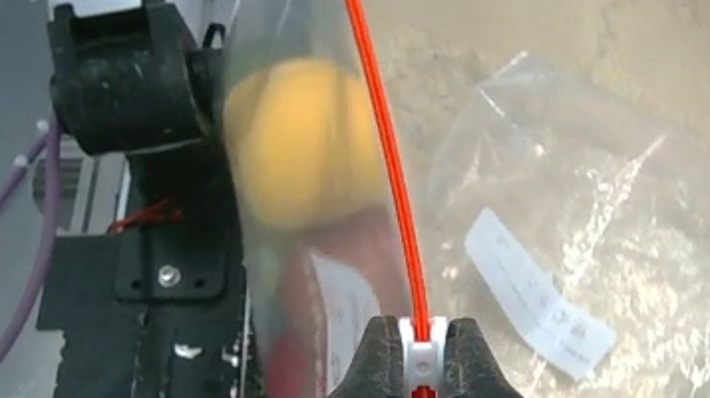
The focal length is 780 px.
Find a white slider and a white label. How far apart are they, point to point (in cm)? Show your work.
White slider: pixel (418, 349), depth ≈ 12.4 cm
White label: pixel (547, 299), depth ≈ 48.6 cm
Gap in the image plane ≈ 7.5 cm
Depth gap = 48.6 - 12.4 = 36.2 cm
Total distance = √(gap in the image plane² + depth gap²) = √(7.5² + 36.2²) = 37.0 cm
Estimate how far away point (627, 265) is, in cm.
49.7
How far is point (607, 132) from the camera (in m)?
0.553
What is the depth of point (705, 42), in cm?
60.1
